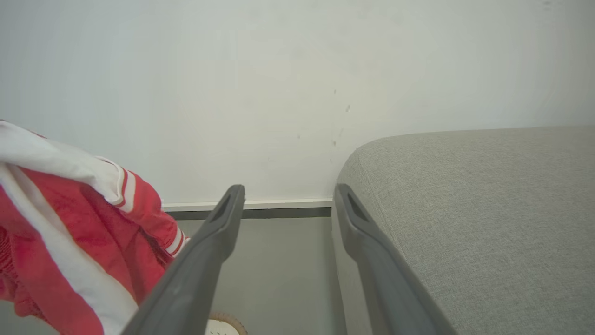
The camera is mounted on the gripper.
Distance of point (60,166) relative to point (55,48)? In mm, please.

577

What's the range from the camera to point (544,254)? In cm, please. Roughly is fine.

18

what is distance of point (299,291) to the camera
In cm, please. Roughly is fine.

53

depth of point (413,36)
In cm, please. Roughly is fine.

44

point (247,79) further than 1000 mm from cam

no

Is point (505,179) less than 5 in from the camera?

no

